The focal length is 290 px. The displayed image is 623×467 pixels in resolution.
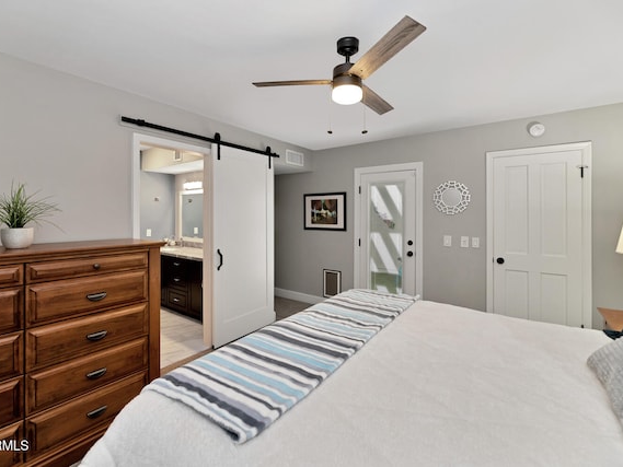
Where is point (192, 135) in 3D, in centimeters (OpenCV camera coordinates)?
(-122, -100, 290)

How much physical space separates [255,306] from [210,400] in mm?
2761

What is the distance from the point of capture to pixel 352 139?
4.09 m

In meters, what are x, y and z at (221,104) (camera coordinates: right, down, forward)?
(-0.87, -1.25, 2.77)

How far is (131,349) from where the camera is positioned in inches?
78.2

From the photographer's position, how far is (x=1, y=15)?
1490 millimetres

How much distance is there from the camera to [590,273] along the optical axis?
3.01 m

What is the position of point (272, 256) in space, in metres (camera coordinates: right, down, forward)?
(-0.55, 0.32, 4.01)

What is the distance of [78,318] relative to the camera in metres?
1.72

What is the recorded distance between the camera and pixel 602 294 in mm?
2972

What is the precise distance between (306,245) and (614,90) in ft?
12.6

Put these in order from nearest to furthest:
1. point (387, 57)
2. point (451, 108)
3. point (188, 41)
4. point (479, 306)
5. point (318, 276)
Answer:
point (387, 57) → point (188, 41) → point (451, 108) → point (479, 306) → point (318, 276)

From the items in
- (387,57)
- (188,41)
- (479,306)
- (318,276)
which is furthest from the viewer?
(318,276)

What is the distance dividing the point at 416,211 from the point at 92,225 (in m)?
3.54

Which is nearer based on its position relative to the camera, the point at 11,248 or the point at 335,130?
the point at 11,248

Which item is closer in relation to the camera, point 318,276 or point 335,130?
point 335,130

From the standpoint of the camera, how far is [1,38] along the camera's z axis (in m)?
1.68

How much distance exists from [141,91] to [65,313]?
1872 mm

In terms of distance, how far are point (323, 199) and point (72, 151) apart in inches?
128

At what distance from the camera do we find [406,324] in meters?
1.87

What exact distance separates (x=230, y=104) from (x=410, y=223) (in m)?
2.65

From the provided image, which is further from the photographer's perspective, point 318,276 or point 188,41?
point 318,276

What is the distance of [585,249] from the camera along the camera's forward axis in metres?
3.03
